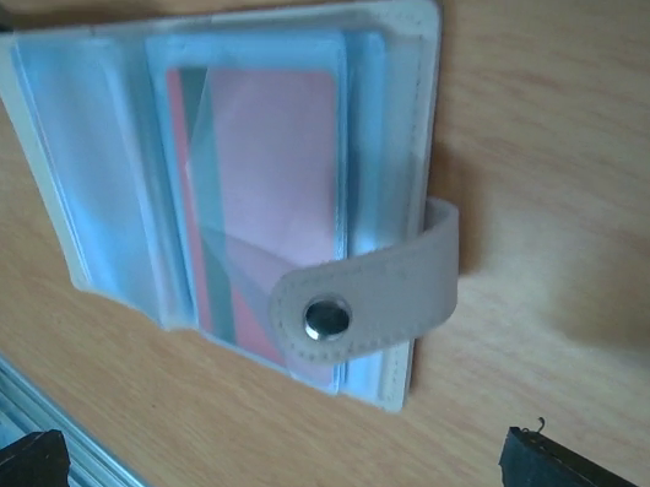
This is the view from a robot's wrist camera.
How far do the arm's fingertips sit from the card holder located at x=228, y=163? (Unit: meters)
around 0.08m
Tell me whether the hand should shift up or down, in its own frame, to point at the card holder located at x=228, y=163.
up
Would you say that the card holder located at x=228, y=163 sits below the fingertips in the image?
no
